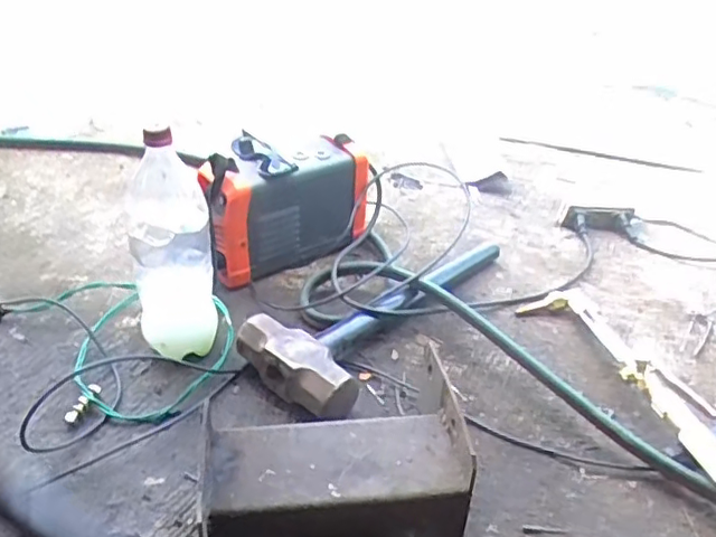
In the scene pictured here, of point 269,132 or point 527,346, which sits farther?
point 269,132

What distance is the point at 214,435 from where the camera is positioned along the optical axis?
0.619 metres

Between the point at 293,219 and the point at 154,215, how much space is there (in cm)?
25.4

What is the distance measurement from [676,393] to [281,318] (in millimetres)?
489

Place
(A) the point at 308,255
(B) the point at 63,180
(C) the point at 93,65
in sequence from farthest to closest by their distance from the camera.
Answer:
(C) the point at 93,65, (B) the point at 63,180, (A) the point at 308,255

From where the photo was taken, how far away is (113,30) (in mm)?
1433

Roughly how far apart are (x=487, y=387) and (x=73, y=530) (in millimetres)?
479

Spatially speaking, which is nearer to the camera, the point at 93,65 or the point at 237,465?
the point at 237,465

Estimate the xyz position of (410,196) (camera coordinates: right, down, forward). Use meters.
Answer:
(0.093, -0.130, 1.196)

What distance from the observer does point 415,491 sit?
0.581m

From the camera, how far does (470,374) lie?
2.729ft

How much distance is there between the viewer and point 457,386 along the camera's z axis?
32.21 inches

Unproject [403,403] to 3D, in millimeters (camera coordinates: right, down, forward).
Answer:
(54, 161, 795)

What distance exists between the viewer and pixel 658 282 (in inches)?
38.53

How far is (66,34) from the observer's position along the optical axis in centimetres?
147.7

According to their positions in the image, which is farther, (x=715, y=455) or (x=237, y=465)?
(x=715, y=455)

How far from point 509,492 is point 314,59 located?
872 millimetres

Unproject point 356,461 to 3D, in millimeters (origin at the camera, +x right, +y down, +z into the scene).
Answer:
(-2, 176, 606)

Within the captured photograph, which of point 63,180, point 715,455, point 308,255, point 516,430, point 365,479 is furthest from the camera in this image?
point 63,180

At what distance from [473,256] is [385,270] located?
15.7 centimetres

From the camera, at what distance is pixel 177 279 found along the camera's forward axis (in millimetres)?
773

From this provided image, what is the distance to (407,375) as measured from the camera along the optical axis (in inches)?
32.33

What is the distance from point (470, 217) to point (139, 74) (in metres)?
0.854
